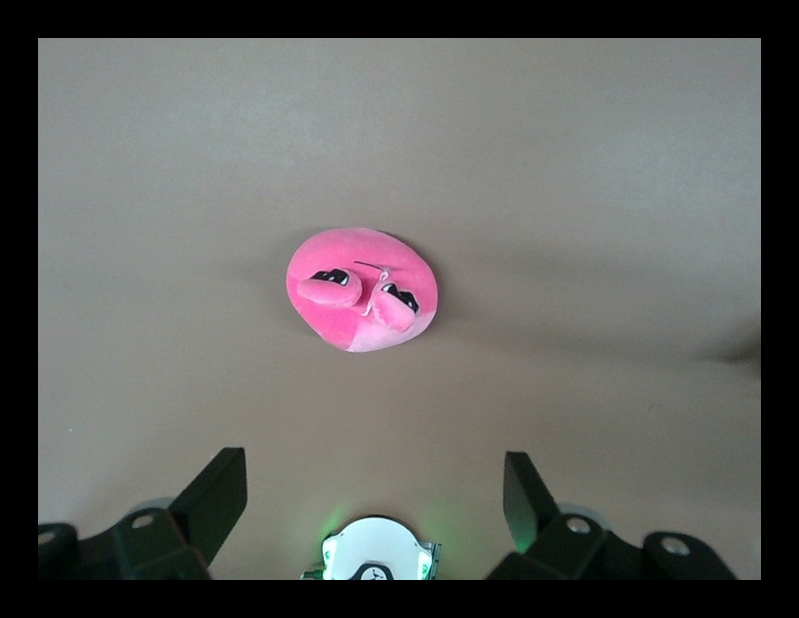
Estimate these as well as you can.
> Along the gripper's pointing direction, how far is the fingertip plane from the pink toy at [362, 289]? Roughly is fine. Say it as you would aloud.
Twelve inches.
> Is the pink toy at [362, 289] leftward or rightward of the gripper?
Left.
